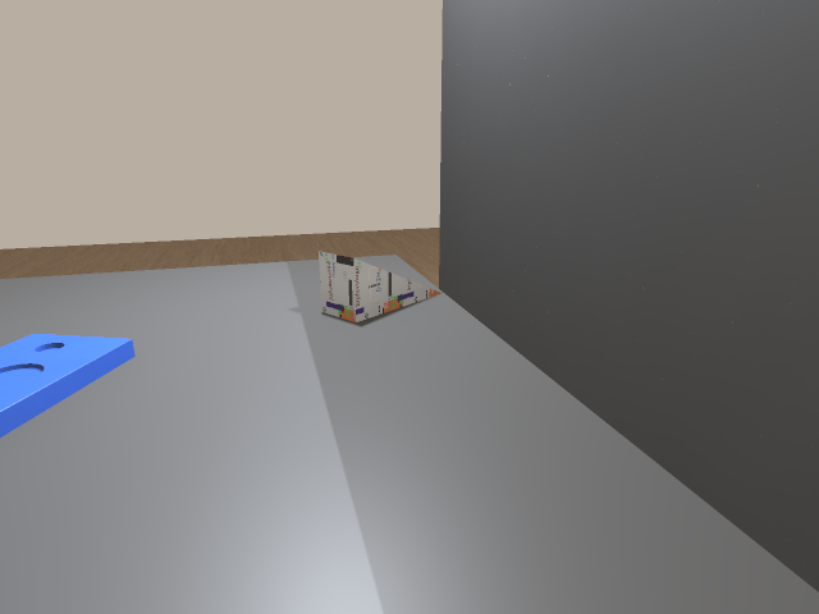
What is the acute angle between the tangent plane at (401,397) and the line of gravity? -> 90°
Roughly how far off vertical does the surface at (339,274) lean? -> 0°
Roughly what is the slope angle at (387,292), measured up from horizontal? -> 90°
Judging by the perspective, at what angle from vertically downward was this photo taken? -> 73°
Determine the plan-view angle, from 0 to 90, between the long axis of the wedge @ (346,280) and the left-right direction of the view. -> 49°
